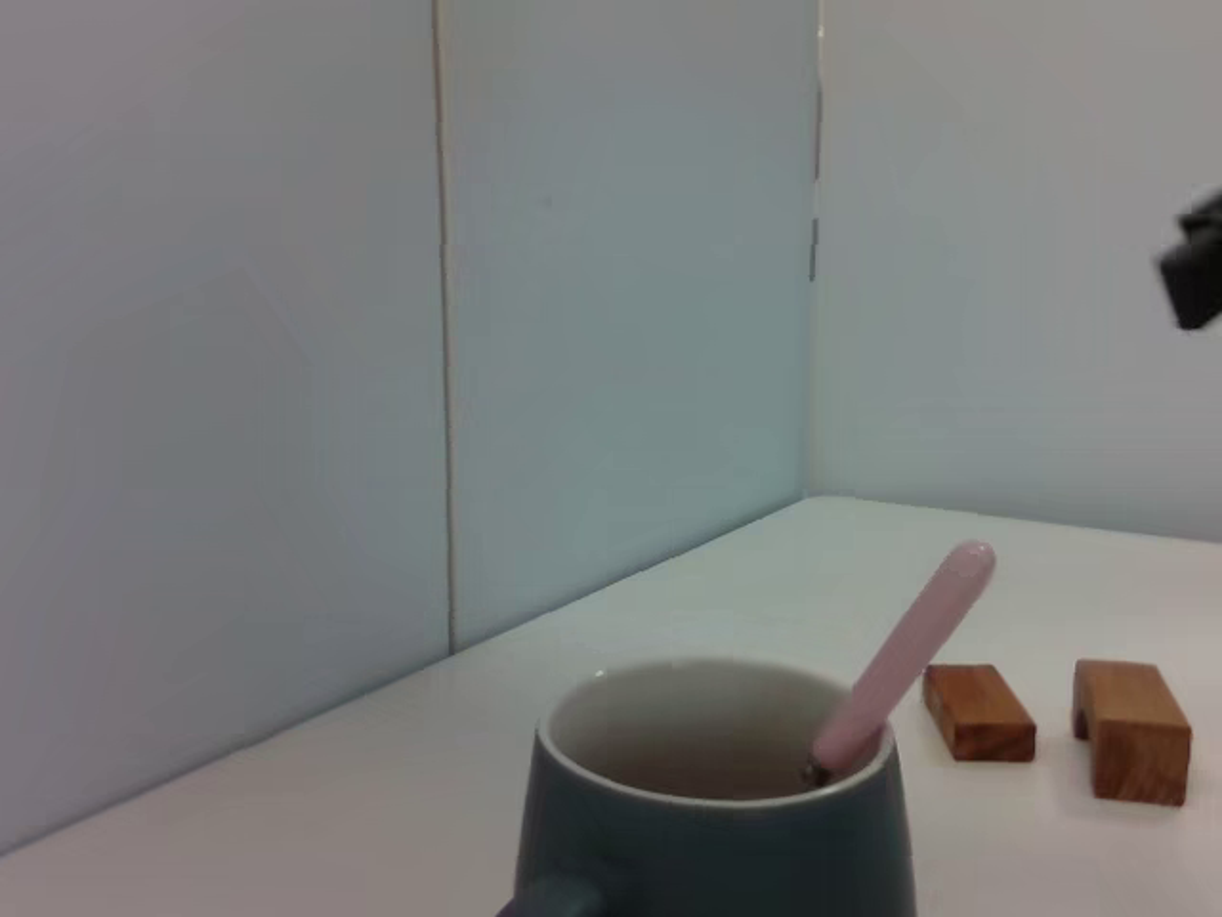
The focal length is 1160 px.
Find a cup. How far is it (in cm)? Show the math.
Pixel: (715, 818)
Edge pixels: (527, 787), (902, 787)
Span in the image = 902 − 527 = 375 px
Actual span ≈ 7.8 cm
Distance from the camera = focal length × actual span ÷ span in the image = 1160 × 7.8 ÷ 375 = 24.1 cm
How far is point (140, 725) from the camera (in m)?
0.41
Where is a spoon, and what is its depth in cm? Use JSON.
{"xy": [907, 654], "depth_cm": 25.5}
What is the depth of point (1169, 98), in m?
0.71
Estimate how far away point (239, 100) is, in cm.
41.2
